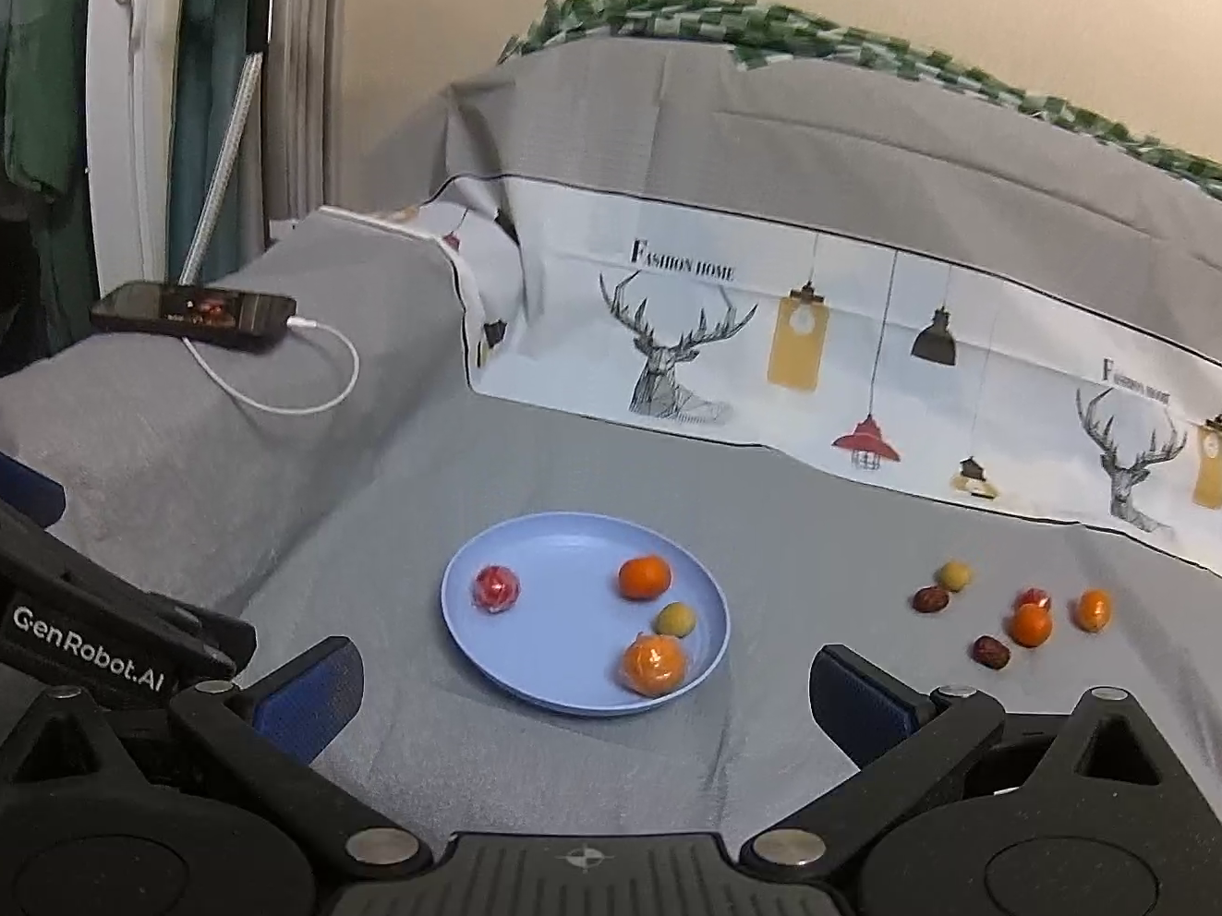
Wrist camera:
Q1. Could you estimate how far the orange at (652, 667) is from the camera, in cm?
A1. 41.8 centimeters.

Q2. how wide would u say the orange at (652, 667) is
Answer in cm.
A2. 4.1 centimeters.

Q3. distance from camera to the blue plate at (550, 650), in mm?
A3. 454 millimeters.

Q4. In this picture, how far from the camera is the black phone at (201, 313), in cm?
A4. 44.8 centimeters.

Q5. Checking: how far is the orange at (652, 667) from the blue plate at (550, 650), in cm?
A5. 7.4 centimeters.

